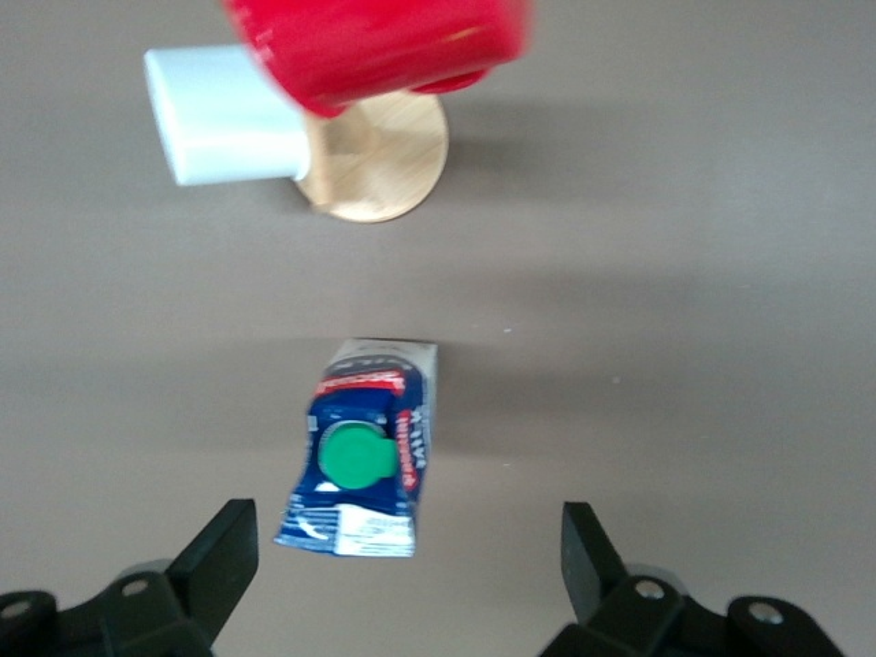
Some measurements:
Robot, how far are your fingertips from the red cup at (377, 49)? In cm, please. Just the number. 14.1
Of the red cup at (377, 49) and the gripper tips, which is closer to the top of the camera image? the red cup at (377, 49)
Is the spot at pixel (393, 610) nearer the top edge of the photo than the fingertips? no
